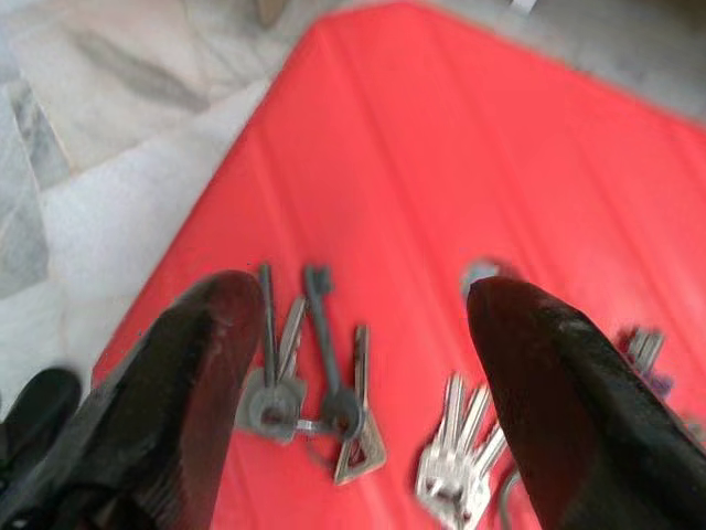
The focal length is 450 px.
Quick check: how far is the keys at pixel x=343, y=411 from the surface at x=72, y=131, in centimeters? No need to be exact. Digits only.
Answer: 71
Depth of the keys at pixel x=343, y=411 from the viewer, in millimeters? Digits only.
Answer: 164
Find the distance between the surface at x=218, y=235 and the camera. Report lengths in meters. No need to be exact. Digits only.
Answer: 0.18
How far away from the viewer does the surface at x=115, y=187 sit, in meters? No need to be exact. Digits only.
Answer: 0.65
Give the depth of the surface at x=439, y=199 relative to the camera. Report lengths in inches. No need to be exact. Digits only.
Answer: 8
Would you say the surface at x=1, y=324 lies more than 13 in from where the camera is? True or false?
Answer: True
